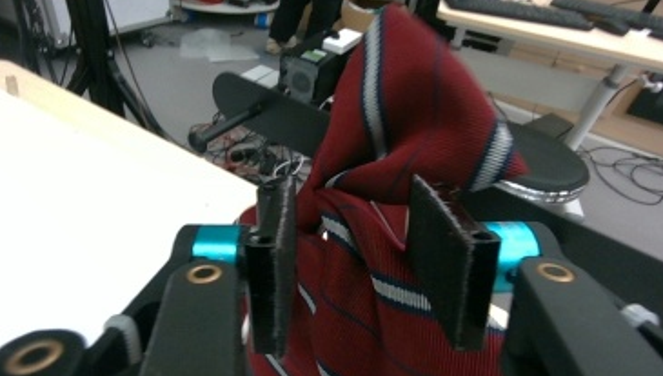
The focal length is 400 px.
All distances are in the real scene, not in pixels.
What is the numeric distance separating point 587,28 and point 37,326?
1.503 m

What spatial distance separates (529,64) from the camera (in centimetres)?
157.9

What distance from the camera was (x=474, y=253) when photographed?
7.1cm

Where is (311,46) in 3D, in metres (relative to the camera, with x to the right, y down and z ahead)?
(-0.082, -0.566, 1.581)

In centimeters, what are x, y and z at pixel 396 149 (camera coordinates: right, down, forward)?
(2.1, -1.2, 12.8)

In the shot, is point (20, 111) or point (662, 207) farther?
point (662, 207)

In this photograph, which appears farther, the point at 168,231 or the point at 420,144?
the point at 168,231

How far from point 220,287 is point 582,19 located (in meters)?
1.553

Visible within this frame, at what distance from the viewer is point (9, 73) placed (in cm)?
54.6

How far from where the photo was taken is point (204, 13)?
106.76 inches

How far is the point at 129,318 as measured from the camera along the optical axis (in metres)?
0.064

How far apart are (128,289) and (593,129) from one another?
259.2cm

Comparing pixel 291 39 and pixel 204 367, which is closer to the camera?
pixel 204 367

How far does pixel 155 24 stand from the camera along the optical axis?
2.166m

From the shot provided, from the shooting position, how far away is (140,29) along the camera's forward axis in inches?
85.32

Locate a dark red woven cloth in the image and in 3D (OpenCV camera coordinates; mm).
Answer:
[409, 113], at (24, -23, 125)

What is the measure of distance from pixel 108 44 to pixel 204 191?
1109mm

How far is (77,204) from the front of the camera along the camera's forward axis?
35.6 centimetres
